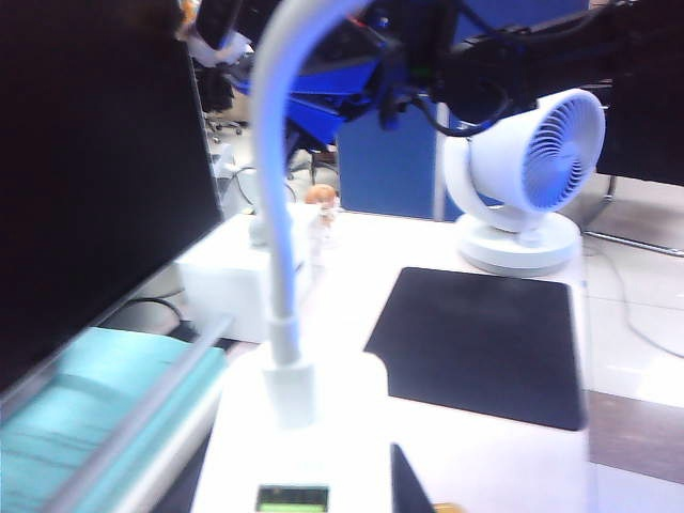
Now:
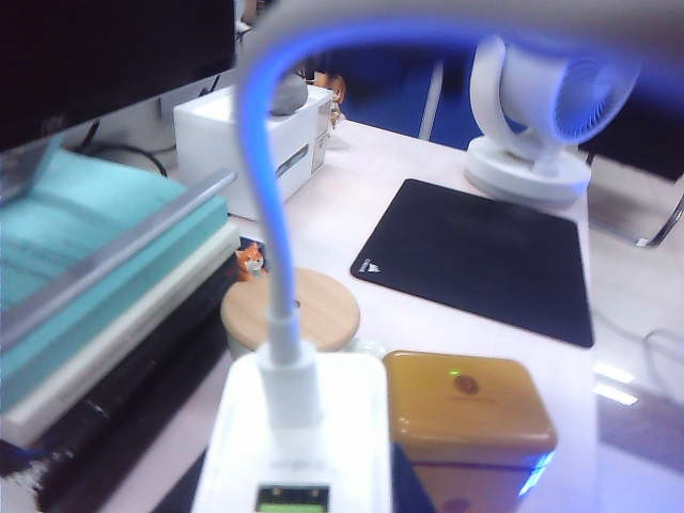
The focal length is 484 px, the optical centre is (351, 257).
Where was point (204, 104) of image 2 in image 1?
[202, 252]
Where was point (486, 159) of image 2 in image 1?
[473, 237]
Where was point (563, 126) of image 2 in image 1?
[536, 199]
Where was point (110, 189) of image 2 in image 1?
[123, 361]
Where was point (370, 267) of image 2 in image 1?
hidden
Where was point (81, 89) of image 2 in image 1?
[81, 304]
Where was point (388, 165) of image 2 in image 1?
[384, 255]
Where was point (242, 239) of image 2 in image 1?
hidden
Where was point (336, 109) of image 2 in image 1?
[329, 213]
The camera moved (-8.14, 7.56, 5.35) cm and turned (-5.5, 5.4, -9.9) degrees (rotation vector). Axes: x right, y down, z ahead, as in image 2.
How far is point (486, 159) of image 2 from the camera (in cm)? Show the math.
In image 1: (473, 237)
Lens distortion: small
Corrected for the turn = (473, 237) rotated by (5.5, -5.4, 9.9) degrees = (432, 208)
Disparity in x = 432 - 486 = -54 px
Pixels from centre = 432 - 351 = 81 px
Depth = (focal length × move right - pixels from centre × move ahead) / disparity = (484 × (-8.14) - 81 × 5.35) / (-54) = (-3939.76 - 433.35) / (-54) = -4373.11 / (-54) = 81.0 cm
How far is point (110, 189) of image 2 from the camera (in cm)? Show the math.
In image 1: (123, 361)
Lens distortion: small
Corrected for the turn = (123, 361) rotated by (5.5, -5.4, 9.9) degrees = (57, 271)
Disparity in y = 271 - 189 = 82 px
Pixels from centre = 271 - 257 = 14 px
Depth = (focal length × move down - pixels from centre × move ahead) / disparity = (484 × 7.56 - 14 × 5.35) / 82 = (3659.04 - 74.9) / 82 = 3584.14 / 82 = 43.7 cm
